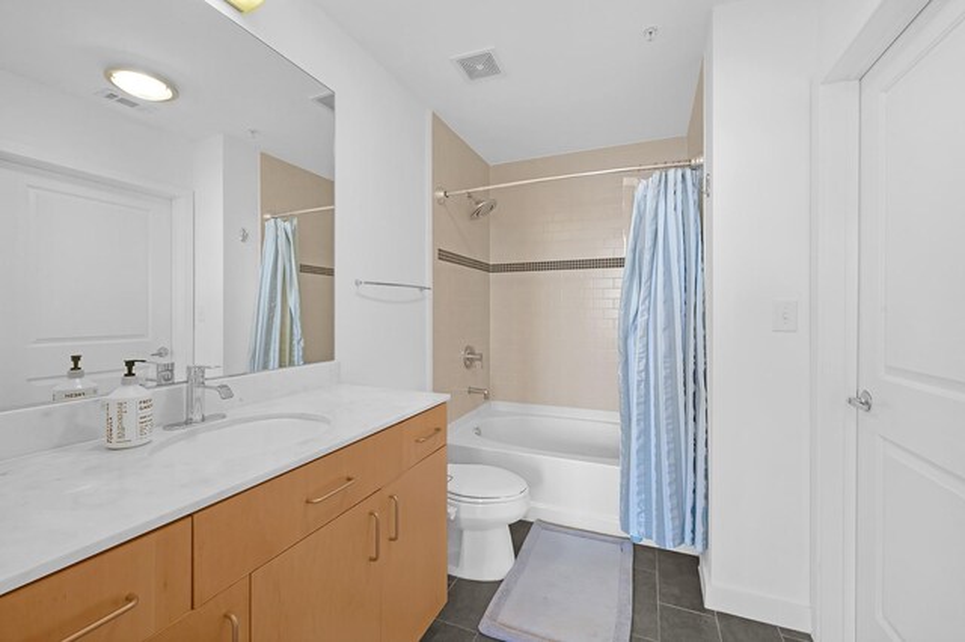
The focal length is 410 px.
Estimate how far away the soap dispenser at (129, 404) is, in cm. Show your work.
Edges: (129, 359), (129, 448)
Real span ≈ 20.1 cm
Span in pixels = 448 − 359 = 89 px
Depth = focal length × real span / span in pixels = 410 × 20.1 / 89 = 92.6 cm
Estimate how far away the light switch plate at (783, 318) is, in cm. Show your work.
Edges: (785, 301), (785, 332)
Real span ≈ 11.6 cm
Span in pixels = 332 − 301 = 31 px
Depth = focal length × real span / span in pixels = 410 × 11.6 / 31 = 153.4 cm
